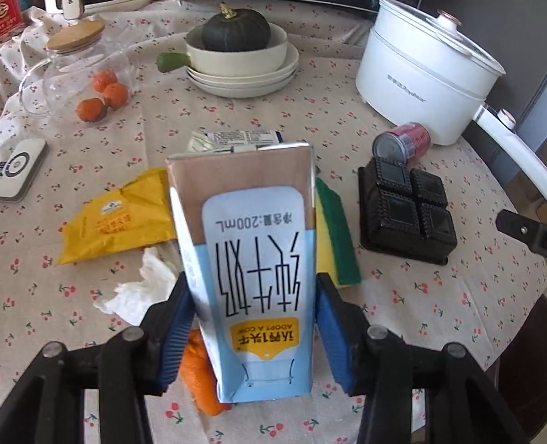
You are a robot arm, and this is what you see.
Query: What's the range from the camera to point (441,414), in inches? No need to be exact. Answer in a sentence.
Result: I'd estimate 2 inches.
Query: What's the range from the camera to point (424,235), in inches? No need to be exact. Answer in a sentence.
Result: I'd estimate 10 inches.
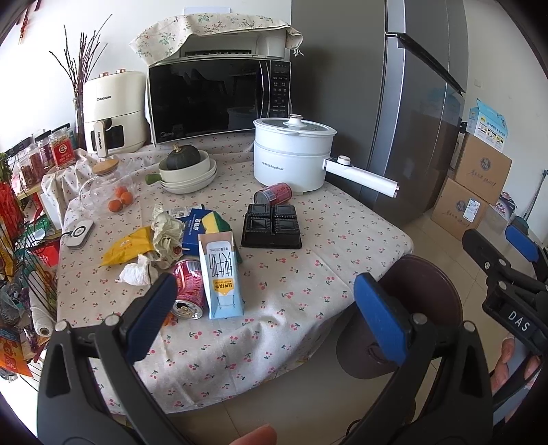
Query: What's the range from the camera to point (397,204), in inches? No need to be exact. Answer in a sentence.
Result: I'd estimate 29 inches.
Query: What's the range from the camera to point (305,380), in inches? No need to be exact. Answer in a sentence.
Result: I'd estimate 17 inches.
